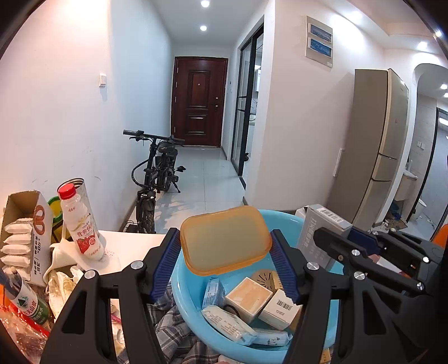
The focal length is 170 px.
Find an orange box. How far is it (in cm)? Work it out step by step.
Position in the image: (225, 240)
Endpoints: (219, 211), (232, 271)
Size in pixels = √((232 − 219)² + (271 − 211)²) = 61 px
Physical size ≈ 4.0 cm
Depth = focal length × physical size / size in pixels = 170 × 4.0 / 61 = 11.1 cm
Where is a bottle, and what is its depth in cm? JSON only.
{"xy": [81, 224], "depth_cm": 25.6}
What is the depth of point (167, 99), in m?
2.91
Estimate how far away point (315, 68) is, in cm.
109.2
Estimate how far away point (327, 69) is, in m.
1.09
